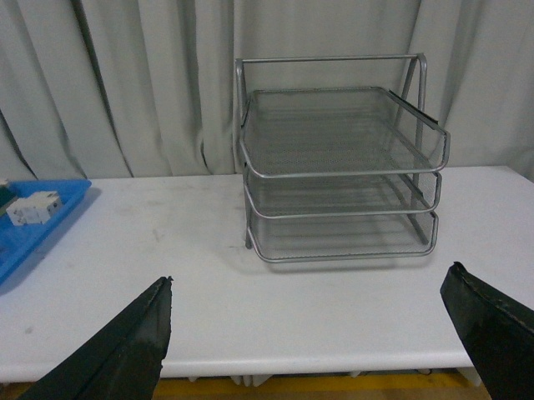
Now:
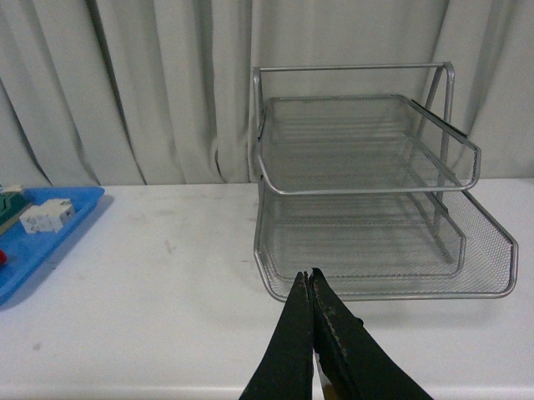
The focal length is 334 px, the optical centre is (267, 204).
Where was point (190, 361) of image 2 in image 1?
[179, 339]
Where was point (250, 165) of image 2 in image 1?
[236, 156]
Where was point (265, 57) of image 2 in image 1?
[248, 51]
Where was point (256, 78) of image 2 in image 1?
[239, 69]
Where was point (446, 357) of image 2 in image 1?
[421, 327]
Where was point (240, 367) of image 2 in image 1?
[227, 342]
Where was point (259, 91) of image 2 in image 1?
[243, 82]
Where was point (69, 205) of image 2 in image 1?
[56, 197]
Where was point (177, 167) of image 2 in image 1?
[163, 159]
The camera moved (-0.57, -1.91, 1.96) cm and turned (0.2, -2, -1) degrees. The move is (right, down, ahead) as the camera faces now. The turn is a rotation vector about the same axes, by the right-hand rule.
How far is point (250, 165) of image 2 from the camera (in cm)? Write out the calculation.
In image 1: (236, 156)
Lens distortion: small
Corrected for the turn = (236, 156) rotated by (-0.2, 2, 1) degrees = (249, 157)
Disparity in y = 157 − 165 = -8 px, too small to triangulate
Depth by eye ≈ 69.2 cm
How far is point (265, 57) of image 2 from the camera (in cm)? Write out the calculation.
In image 1: (248, 51)
Lens distortion: small
Corrected for the turn = (248, 51) rotated by (-0.2, 2, 1) degrees = (262, 52)
Disparity in y = 52 − 57 = -5 px, too small to triangulate
Depth by eye ≈ 58.8 cm
